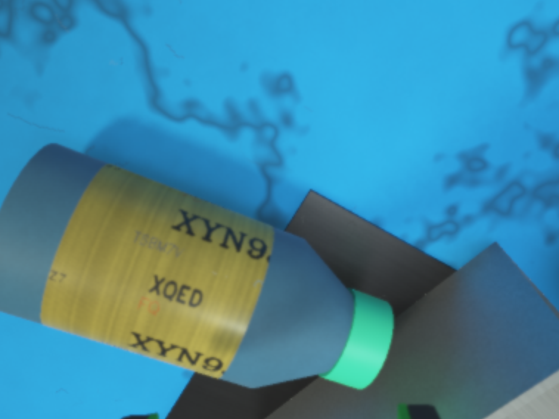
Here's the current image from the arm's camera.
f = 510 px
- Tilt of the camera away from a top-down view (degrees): 23
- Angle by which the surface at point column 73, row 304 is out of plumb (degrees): 85
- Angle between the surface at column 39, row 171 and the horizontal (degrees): 66
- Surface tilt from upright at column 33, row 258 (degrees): 74
